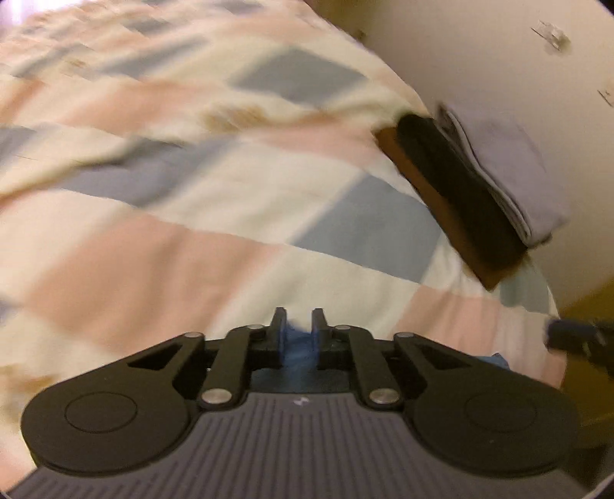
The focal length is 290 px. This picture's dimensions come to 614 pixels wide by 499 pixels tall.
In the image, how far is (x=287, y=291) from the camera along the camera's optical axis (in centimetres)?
23.0

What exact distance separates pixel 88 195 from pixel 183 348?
227 millimetres

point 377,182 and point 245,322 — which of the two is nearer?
point 245,322

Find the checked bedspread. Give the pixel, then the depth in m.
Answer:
(184, 238), 0.229 m

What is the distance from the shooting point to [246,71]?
35.1 centimetres

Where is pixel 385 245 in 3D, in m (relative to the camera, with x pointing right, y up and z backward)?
(0.081, 0.003, -0.279)

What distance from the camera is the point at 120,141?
0.870ft

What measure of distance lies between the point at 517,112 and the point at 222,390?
4.602 ft

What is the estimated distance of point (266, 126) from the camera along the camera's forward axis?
32.9 cm

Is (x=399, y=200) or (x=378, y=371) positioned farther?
(x=399, y=200)

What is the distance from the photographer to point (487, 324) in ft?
0.87

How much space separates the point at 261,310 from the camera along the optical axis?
218 millimetres

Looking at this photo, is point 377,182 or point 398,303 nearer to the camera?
point 398,303

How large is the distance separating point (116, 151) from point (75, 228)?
0.12 meters

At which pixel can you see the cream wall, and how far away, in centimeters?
[480, 50], 90.1 centimeters

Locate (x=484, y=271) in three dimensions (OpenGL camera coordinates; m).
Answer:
(0.218, -0.028, -0.298)

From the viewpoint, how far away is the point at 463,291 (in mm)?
289

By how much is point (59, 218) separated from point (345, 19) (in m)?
2.05

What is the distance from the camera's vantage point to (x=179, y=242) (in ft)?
0.74
